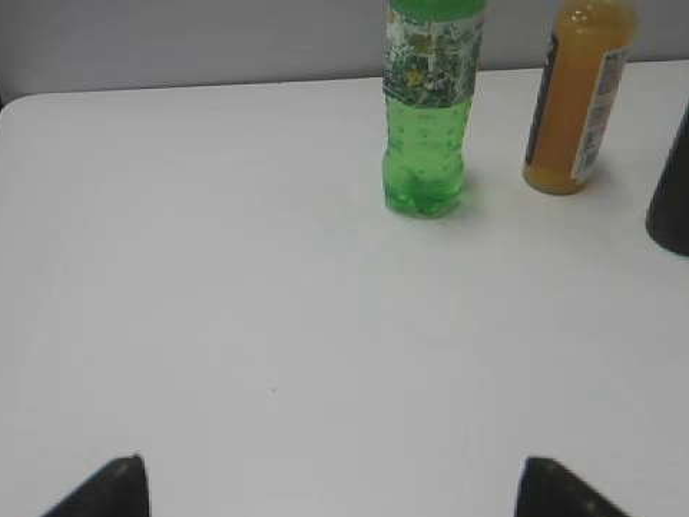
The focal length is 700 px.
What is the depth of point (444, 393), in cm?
42.3
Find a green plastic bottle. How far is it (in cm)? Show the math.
Location: (430, 108)
Endpoints: (386, 102), (469, 110)
Span in pixels = sqrt((469 - 386)^2 + (110 - 102)^2) = 83 px
Actual span: about 5.7 cm
Depth = focal length * actual span / span in pixels = 700 * 5.7 / 83 = 48.1 cm
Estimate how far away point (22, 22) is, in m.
0.66
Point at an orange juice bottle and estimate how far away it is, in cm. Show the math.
Location: (582, 98)
Endpoints: (542, 83), (611, 104)
Span in pixels = sqrt((611 - 542)^2 + (104 - 83)^2) = 72 px
Actual span: about 4.9 cm
Depth = focal length * actual span / span in pixels = 700 * 4.9 / 72 = 47.6 cm
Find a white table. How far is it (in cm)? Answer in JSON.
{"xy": [212, 288], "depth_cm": 49.8}
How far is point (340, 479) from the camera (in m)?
0.39
